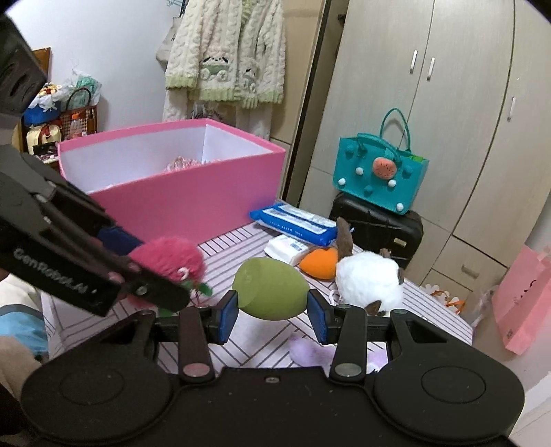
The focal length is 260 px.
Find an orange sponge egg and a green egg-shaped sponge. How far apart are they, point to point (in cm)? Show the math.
Orange sponge egg: at (318, 264), depth ≈ 29.2 cm
Green egg-shaped sponge: at (272, 291), depth ≈ 14.5 cm
Gap across the image ≈ 5.4 cm
Depth gap = 29.2 - 14.5 = 14.7 cm
Straight-line distance = √(gap across the image² + depth gap²) = √(5.4² + 14.7²) = 15.7 cm
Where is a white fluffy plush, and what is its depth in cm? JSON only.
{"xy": [366, 278], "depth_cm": 23.2}
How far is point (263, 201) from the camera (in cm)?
36.8
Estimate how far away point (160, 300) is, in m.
0.12
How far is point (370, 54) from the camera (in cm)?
74.6
